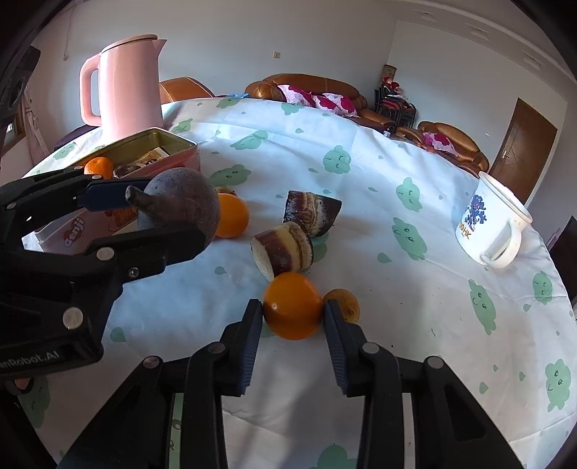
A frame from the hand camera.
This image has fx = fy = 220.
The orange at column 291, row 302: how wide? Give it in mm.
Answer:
Approximately 32mm
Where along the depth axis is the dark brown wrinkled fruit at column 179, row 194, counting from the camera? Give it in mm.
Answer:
Approximately 92mm
